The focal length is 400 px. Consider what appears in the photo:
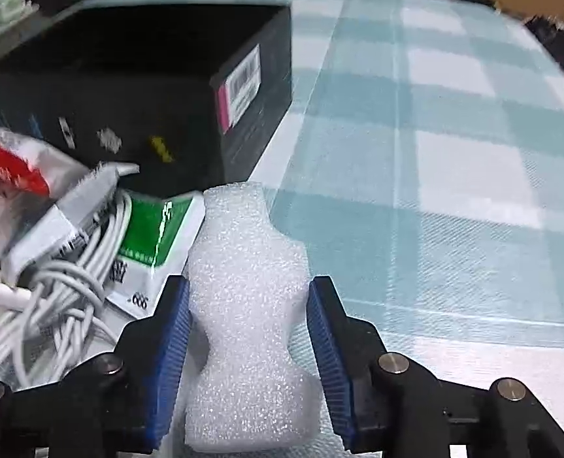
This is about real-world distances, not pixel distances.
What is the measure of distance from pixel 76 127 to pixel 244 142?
0.290ft

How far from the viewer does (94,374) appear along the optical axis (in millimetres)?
70

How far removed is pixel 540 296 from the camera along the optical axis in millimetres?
163

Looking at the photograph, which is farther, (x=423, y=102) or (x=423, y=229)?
(x=423, y=102)

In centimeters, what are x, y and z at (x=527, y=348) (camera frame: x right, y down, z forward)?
(10.8, 5.4, 14.7)

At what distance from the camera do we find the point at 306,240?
19.1 centimetres

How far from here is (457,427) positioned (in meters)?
0.07

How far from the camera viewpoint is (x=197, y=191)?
0.646 ft

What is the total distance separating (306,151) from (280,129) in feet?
0.09

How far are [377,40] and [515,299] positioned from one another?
295mm

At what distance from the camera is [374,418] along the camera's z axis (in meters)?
0.07

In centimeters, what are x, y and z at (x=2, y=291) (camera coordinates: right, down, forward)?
(-9.8, 2.5, 11.7)

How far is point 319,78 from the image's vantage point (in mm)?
302

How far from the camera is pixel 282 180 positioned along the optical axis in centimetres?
22.0

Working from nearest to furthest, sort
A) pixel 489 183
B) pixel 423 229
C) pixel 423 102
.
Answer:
pixel 423 229 → pixel 489 183 → pixel 423 102

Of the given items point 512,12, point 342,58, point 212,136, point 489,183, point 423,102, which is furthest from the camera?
point 512,12

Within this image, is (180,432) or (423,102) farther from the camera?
(423,102)

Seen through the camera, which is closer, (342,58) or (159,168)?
(159,168)

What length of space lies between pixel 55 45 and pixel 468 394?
32.7 cm

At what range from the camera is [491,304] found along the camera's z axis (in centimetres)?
16.3

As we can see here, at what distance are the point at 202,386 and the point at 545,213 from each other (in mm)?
206

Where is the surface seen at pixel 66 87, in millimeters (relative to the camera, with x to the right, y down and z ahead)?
(-102, -66, 163)
